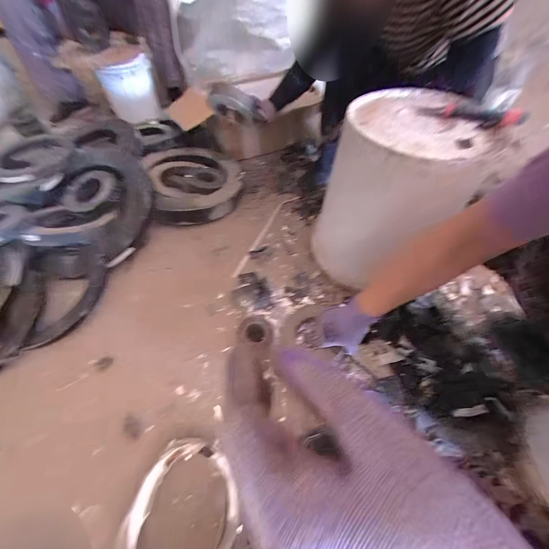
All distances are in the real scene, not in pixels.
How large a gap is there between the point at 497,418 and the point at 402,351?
0.20 meters

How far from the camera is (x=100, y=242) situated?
687mm

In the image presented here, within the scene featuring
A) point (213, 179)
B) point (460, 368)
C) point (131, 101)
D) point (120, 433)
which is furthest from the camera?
point (131, 101)

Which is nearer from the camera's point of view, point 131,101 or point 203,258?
point 203,258

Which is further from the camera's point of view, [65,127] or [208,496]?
[65,127]

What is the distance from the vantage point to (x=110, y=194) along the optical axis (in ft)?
2.44

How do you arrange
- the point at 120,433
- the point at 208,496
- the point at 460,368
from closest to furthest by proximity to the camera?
the point at 208,496 < the point at 120,433 < the point at 460,368

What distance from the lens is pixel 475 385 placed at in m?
0.54

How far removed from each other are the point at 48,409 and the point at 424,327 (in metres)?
0.87

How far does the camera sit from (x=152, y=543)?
0.41 m

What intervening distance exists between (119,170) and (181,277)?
41.8 centimetres

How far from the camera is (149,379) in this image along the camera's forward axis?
57.6cm

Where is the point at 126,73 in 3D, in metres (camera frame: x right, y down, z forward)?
(-0.684, -0.930, 1.118)

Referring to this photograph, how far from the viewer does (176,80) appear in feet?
4.57

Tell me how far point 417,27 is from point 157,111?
1302 mm

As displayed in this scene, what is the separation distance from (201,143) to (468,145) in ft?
3.63

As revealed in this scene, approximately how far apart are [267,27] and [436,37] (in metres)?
1.20

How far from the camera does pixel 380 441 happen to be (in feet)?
0.29

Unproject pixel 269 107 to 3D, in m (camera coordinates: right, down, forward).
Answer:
(-0.015, -0.505, 0.728)

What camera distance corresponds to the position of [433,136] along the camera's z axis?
0.44 metres

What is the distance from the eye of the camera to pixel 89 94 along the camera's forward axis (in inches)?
56.30

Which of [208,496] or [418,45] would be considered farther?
[418,45]

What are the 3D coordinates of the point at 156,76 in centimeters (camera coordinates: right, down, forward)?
(-64.7, -108.5, 132.2)
